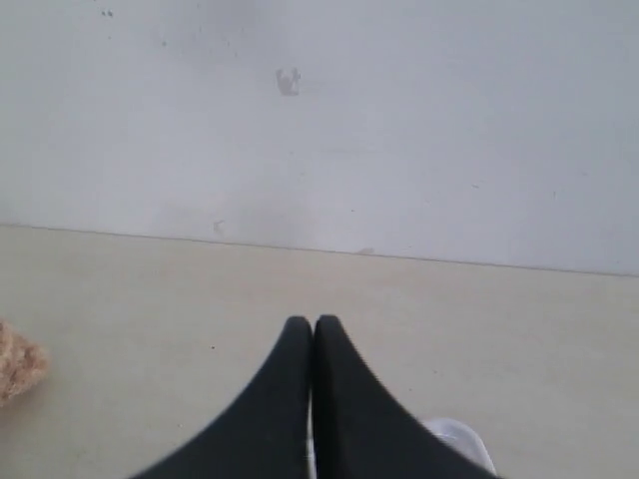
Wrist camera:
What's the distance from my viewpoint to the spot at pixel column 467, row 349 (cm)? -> 48.8 cm
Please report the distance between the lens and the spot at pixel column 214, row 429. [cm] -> 7.0 cm
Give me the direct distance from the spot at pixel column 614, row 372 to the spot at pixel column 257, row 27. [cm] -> 48.5 cm
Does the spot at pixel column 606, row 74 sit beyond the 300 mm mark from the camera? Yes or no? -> yes
